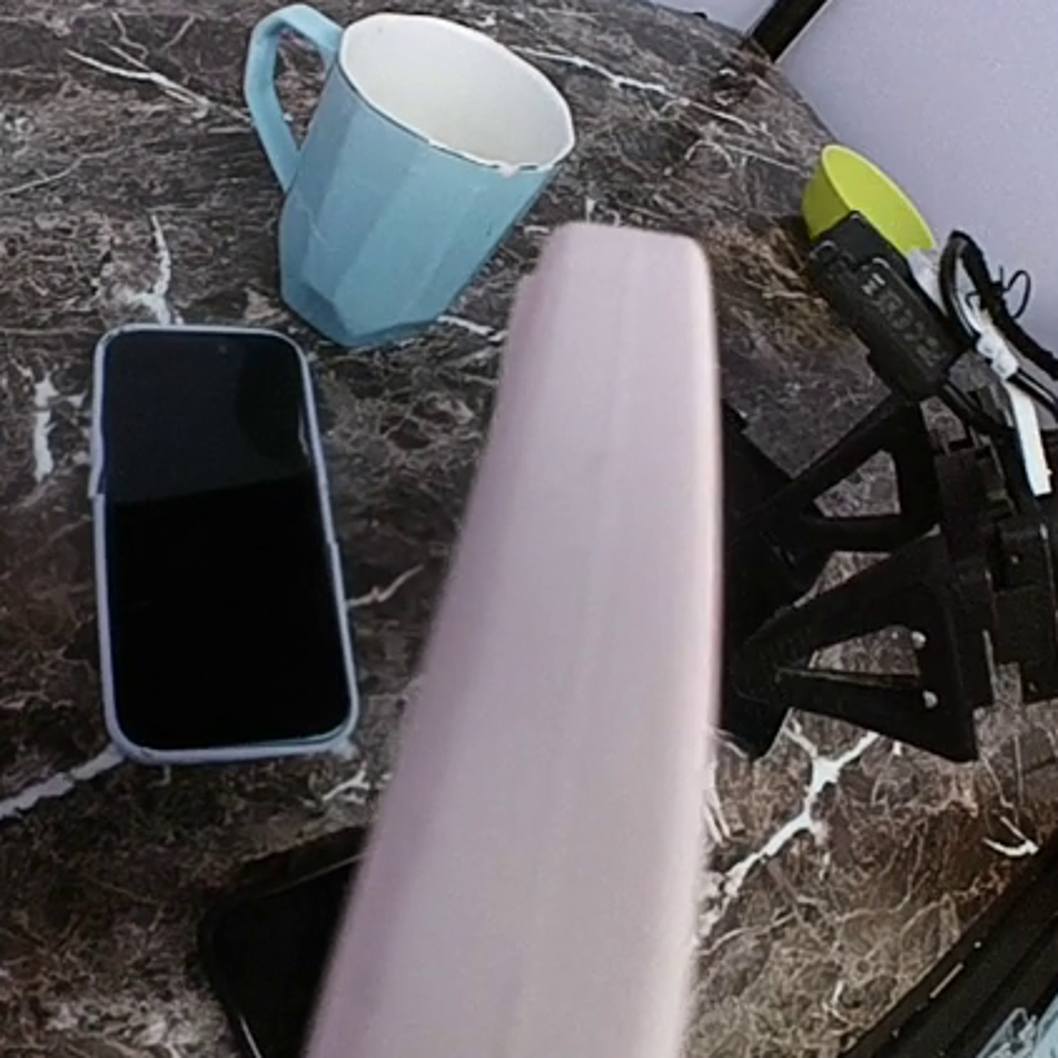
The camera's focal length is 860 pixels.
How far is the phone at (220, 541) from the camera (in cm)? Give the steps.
Physical size ≈ 7.5 cm
Opposite edges: (97, 548), (335, 535)
Size in the image = √((335 − 97)² + (548 − 535)²) = 238 px
Depth = focal length × physical size ÷ size in the image = 860 × 7.5 ÷ 238 = 27.1 cm
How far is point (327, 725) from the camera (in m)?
0.248
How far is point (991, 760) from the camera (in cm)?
38.2
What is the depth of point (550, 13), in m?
0.547
